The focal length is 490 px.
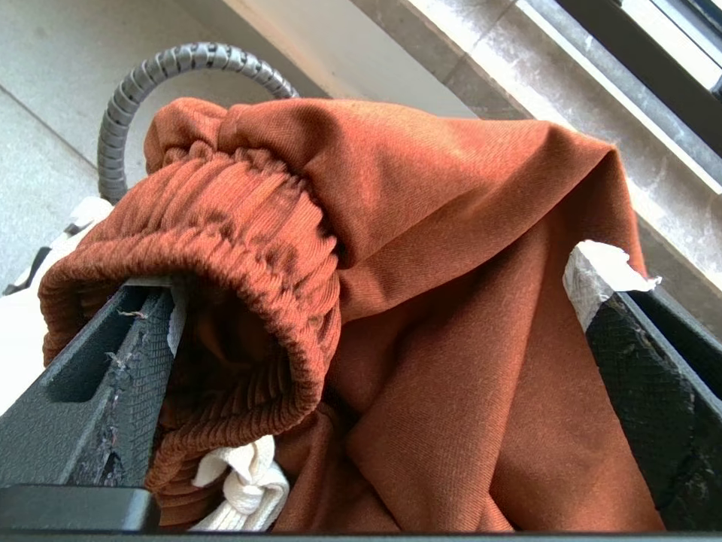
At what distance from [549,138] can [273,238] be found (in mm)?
87

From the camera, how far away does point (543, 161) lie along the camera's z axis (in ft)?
0.452

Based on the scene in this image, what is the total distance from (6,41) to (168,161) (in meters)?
0.650

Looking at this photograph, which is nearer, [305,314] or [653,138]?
[305,314]

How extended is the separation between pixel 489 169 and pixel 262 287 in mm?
68

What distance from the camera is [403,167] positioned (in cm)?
11.3

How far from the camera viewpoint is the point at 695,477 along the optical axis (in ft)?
0.254

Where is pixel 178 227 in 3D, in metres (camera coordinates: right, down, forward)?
(-0.035, -0.008, 0.094)

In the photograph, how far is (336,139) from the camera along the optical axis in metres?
0.107

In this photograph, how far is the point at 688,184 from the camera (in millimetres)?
452

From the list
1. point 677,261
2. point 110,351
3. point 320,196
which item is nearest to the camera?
point 110,351

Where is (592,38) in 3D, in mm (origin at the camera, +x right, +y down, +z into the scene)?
(206, -207, 443)

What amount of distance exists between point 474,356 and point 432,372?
0.55 inches

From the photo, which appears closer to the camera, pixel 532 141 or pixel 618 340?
pixel 618 340

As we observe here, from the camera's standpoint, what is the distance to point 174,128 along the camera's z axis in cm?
11.7

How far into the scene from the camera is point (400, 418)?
153 millimetres

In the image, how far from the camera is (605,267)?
10.8cm

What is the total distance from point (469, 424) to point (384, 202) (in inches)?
2.88

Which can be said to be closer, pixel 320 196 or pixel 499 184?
pixel 320 196

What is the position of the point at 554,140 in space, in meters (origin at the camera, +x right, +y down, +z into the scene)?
(0.054, -0.036, 0.139)

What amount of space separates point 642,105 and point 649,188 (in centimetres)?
7.9

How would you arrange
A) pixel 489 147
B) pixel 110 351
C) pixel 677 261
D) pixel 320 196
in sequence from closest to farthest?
pixel 110 351, pixel 320 196, pixel 489 147, pixel 677 261

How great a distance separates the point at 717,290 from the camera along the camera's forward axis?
0.440 metres
